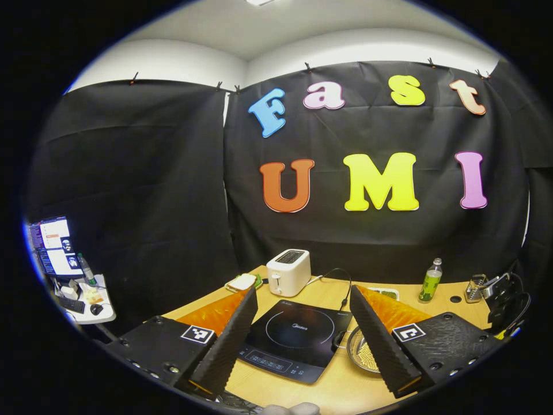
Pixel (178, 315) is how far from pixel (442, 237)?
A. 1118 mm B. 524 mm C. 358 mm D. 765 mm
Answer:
A. 1118 mm
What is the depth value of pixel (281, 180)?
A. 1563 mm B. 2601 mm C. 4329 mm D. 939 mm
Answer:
D. 939 mm
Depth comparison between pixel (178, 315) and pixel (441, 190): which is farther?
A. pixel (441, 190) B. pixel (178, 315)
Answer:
A. pixel (441, 190)
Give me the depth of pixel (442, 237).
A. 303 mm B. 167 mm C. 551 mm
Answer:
C. 551 mm
